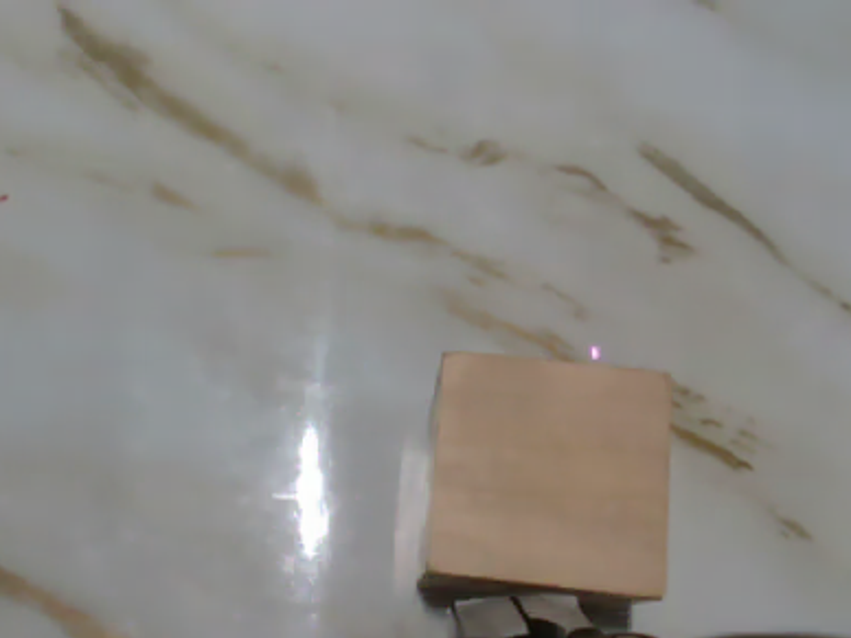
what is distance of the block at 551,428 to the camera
213 millimetres.
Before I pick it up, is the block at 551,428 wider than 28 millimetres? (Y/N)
Y.
